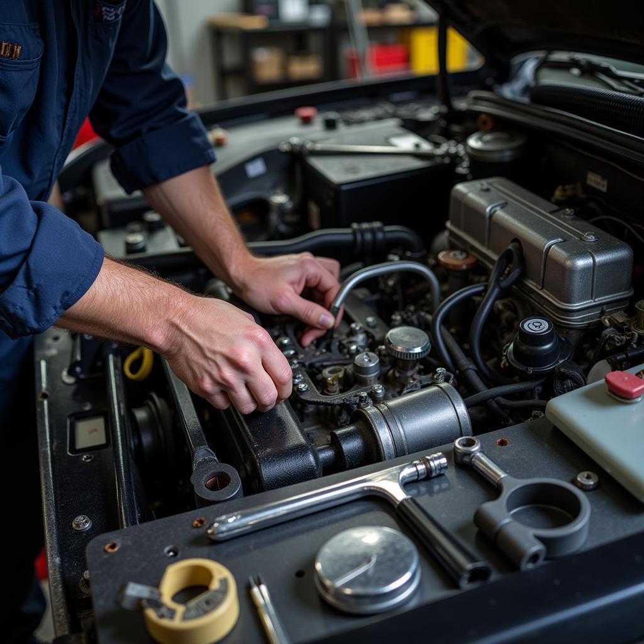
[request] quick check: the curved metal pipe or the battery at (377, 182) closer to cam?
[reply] curved metal pipe
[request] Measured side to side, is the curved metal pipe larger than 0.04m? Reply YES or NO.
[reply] NO.
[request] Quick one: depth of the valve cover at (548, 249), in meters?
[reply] 1.30
